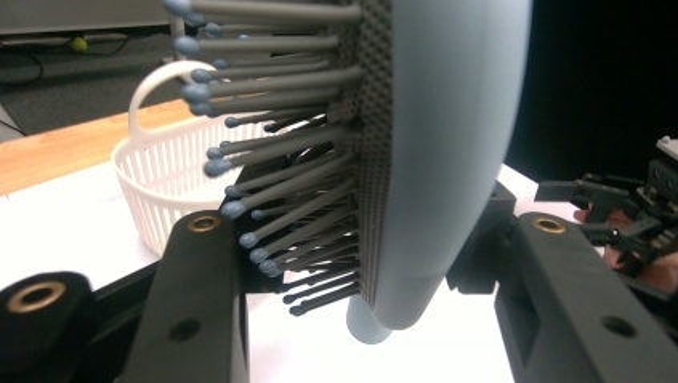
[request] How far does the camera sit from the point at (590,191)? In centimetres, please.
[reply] 36.8 cm.
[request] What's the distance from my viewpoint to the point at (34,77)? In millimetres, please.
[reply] 1440 mm.
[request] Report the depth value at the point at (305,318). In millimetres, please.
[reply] 289 mm.
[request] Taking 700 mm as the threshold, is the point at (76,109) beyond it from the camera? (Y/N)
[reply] Y.
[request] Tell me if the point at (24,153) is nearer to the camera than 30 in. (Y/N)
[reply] Y.
